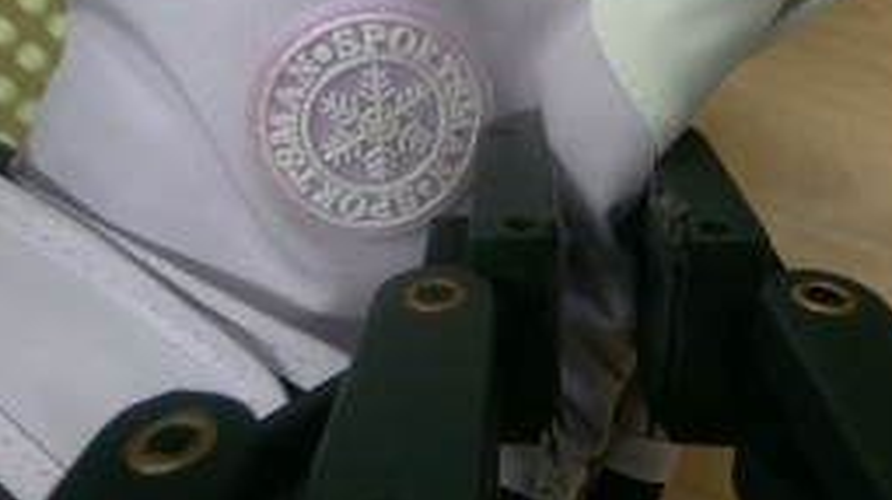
In this image, is the round snowflake badge at <369, 117> narrower than 4 cm?
[1] Yes [2] No
Answer: [1] Yes
